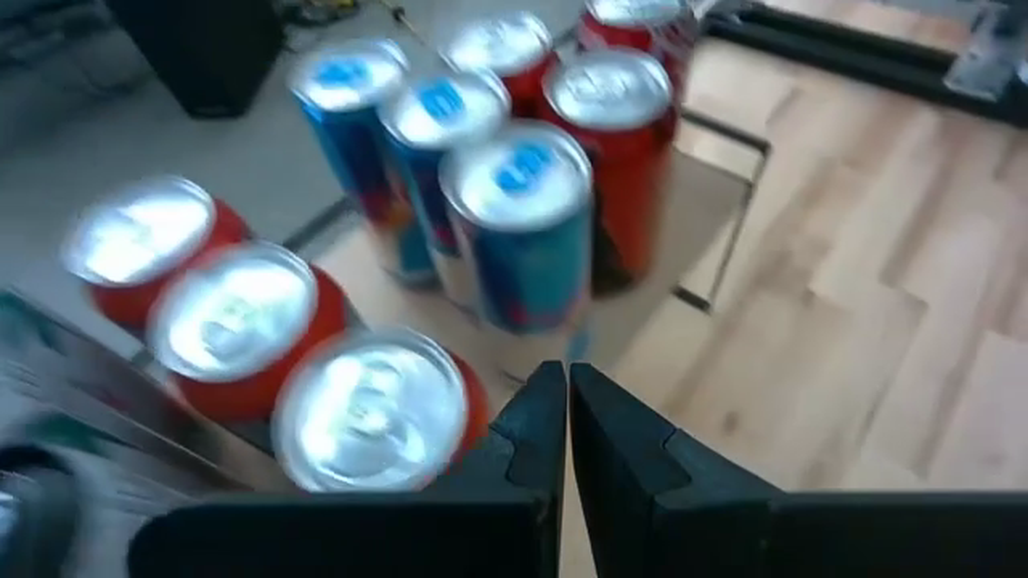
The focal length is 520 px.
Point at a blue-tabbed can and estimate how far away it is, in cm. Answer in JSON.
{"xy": [516, 179], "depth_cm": 18.2}
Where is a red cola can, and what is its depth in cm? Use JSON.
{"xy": [251, 310], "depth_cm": 17.6}
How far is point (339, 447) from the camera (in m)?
0.144
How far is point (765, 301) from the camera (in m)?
0.465
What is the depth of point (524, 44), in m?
0.249
